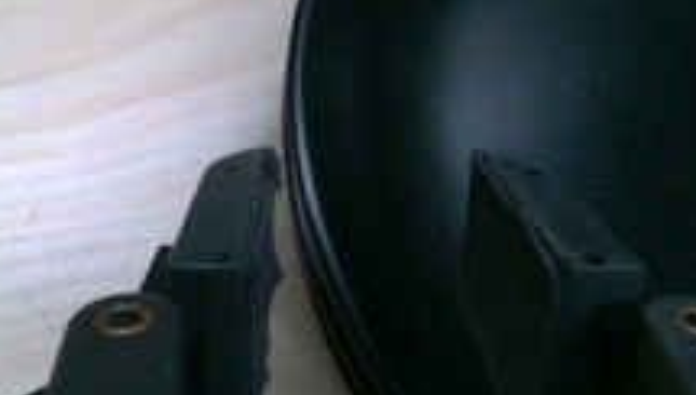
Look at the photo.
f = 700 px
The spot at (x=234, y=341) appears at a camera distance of 0.076 m.
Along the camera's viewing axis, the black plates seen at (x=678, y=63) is 0.211 m out.
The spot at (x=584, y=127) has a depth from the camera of 0.197 m.
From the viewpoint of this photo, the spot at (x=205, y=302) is 0.077 m away.
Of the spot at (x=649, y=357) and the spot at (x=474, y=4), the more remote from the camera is the spot at (x=474, y=4).
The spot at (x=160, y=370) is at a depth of 0.064 m.
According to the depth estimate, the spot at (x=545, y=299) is 0.079 m from the camera.
